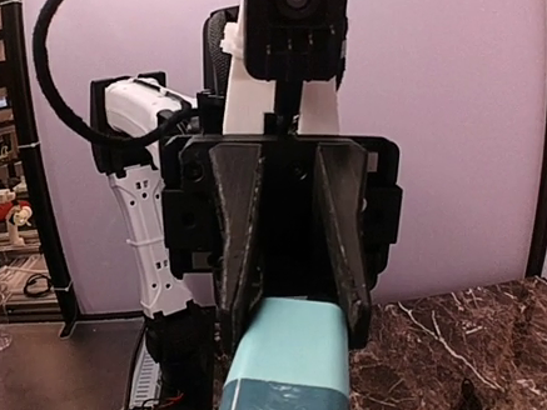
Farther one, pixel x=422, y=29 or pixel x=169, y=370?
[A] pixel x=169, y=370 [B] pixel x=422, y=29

[B]

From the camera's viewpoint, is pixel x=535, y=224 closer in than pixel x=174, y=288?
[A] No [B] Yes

[A]

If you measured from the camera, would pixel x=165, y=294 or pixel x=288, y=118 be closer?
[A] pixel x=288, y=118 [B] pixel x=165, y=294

[A]

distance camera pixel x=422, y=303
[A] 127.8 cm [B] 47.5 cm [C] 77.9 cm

[C]

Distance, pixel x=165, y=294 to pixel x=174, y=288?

1.5 cm

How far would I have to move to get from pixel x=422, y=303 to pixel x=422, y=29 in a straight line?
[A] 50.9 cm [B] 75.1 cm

[A]

